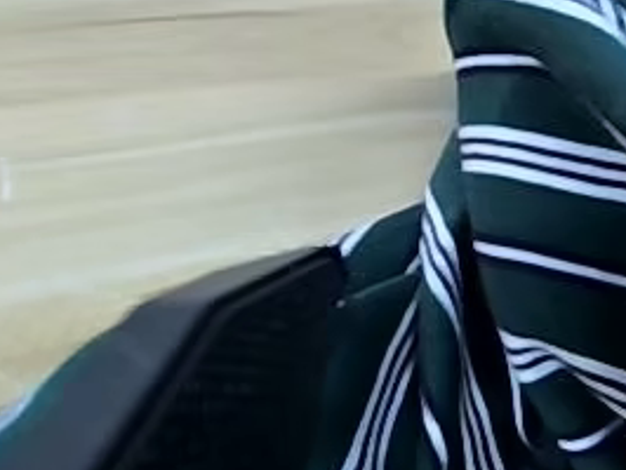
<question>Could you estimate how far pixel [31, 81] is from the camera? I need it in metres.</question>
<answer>That's 0.208 metres.</answer>
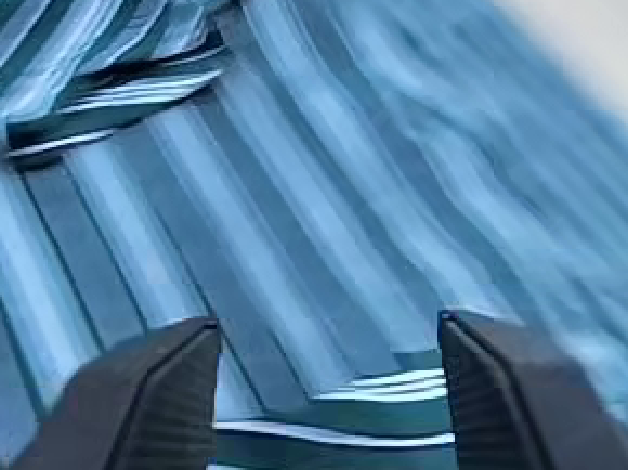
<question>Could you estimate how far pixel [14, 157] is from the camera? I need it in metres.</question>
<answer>That's 0.244 metres.</answer>
